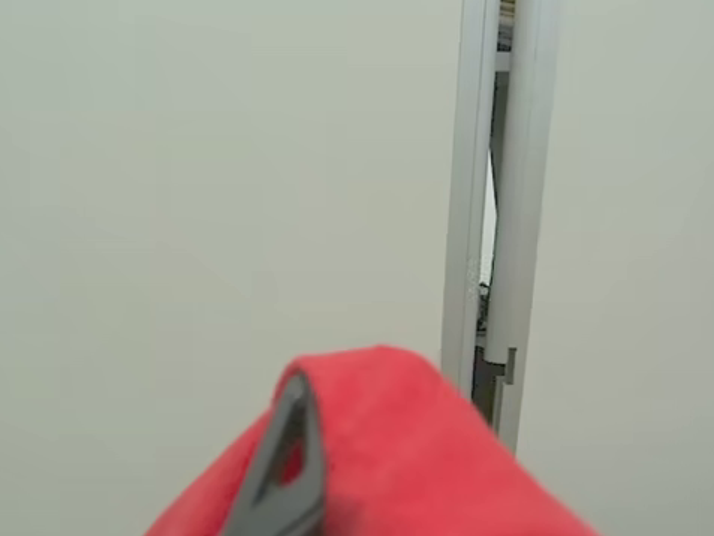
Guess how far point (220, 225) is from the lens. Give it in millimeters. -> Approx. 624 millimeters
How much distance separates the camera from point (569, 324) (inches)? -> Approx. 26.3 inches
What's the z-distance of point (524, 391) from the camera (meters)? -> Approx. 0.672 meters
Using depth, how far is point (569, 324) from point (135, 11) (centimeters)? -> Approx. 45.0 centimeters
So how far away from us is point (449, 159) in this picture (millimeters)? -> Approx. 638 millimeters
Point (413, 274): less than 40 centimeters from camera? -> Nope
